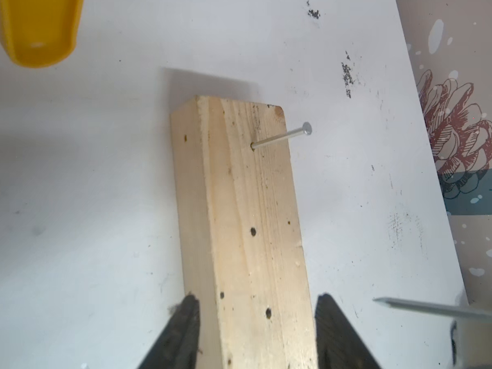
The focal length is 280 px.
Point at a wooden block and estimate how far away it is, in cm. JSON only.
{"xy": [243, 257], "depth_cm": 16.8}
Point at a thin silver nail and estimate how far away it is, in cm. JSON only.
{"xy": [254, 145], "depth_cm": 19.0}
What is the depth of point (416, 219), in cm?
45.2
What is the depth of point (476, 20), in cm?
54.7
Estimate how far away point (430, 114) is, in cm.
62.3
